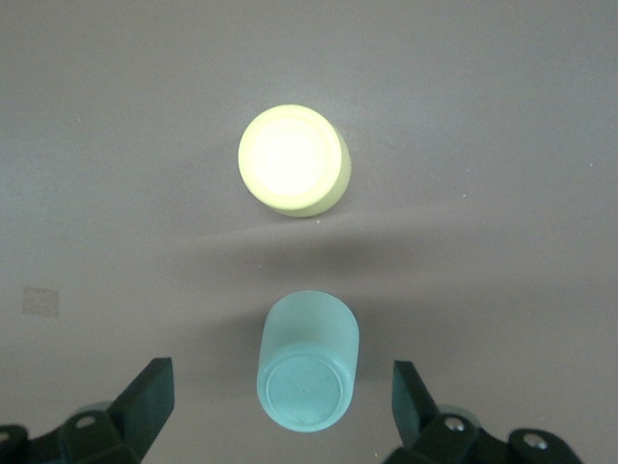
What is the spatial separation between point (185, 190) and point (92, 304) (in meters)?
0.123

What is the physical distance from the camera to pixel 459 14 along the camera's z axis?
265mm

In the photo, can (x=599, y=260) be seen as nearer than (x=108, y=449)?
No

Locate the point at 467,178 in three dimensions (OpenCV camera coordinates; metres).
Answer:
(0.116, -0.041, 0.277)

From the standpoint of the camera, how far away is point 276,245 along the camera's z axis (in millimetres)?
290

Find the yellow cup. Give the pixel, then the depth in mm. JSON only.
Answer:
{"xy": [292, 160], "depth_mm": 200}

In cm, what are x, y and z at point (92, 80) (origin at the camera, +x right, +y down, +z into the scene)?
(-16.8, -11.7, 28.3)

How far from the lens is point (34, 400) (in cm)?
31.5

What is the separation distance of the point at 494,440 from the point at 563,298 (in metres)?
0.226

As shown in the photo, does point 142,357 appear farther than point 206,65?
Yes

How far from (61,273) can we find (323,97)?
252 mm

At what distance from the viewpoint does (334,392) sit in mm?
214

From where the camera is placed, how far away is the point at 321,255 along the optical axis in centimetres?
28.9

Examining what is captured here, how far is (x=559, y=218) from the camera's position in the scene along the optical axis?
27.6cm

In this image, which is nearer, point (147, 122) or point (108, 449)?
point (108, 449)

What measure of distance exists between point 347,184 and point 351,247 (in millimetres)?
49

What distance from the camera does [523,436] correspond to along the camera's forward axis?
99mm

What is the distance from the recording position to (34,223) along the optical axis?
298 millimetres
